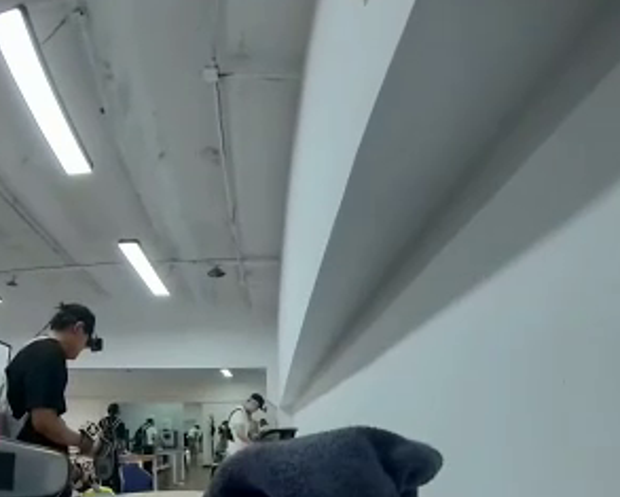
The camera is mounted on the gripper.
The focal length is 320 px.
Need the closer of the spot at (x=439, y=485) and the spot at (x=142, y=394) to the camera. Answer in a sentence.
Between the spot at (x=142, y=394) and the spot at (x=439, y=485), the nearer to the camera turns out to be the spot at (x=439, y=485).

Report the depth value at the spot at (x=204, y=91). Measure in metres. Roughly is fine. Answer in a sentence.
Relative to the camera, the spot at (x=204, y=91) sits at a depth of 2.2 metres.

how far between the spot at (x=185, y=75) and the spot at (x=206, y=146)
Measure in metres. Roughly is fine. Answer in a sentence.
distance from the spot at (x=185, y=75) to the spot at (x=206, y=146) is roughly 0.6 metres

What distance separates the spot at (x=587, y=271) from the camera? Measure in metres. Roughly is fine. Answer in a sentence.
In this image, the depth of the spot at (x=587, y=271) is roughly 0.2 metres.

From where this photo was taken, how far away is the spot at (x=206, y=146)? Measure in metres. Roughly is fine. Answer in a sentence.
The spot at (x=206, y=146) lies at roughly 2.6 metres from the camera.

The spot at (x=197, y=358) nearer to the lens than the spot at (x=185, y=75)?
no

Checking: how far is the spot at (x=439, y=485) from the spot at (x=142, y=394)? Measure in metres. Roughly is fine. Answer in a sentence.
The actual distance between the spot at (x=439, y=485) and the spot at (x=142, y=394) is close to 6.6 metres.

